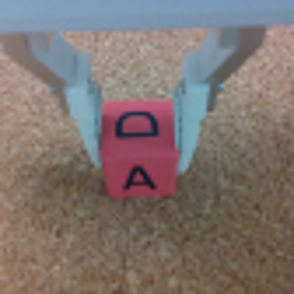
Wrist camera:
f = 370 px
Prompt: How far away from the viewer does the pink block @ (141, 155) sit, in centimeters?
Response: 16.6 cm

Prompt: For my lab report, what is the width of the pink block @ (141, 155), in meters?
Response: 0.032 m

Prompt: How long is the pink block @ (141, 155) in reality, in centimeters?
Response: 4.6 cm

